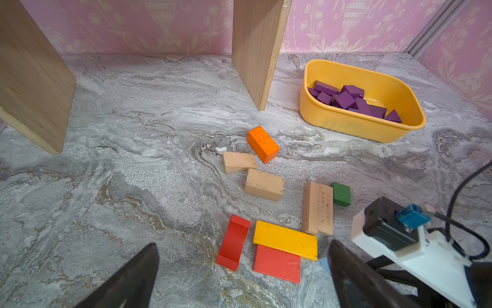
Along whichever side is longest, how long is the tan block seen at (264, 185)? ~5.9 cm
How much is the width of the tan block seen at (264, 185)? ~3.7 cm
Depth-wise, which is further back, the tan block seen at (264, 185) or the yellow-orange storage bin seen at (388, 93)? the yellow-orange storage bin
